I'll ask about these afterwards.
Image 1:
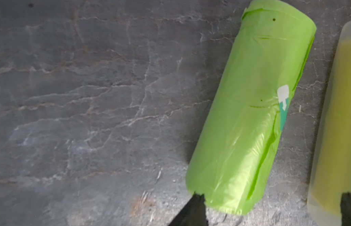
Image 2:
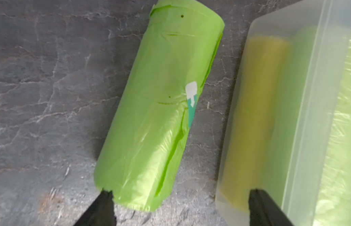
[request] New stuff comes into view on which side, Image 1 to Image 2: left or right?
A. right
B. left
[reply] A
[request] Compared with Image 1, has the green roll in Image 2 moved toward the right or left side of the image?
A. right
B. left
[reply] B
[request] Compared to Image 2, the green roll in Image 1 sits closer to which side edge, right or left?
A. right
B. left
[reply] A
